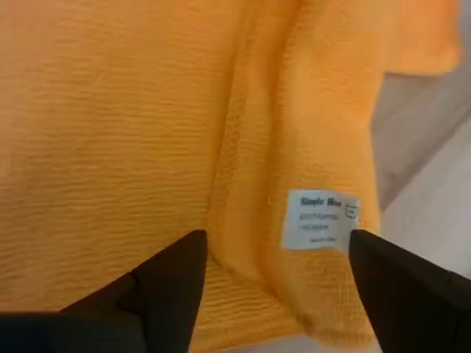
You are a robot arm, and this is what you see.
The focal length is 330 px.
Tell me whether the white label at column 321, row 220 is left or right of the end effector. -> Right
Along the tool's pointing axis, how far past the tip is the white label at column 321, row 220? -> 0.4 inches
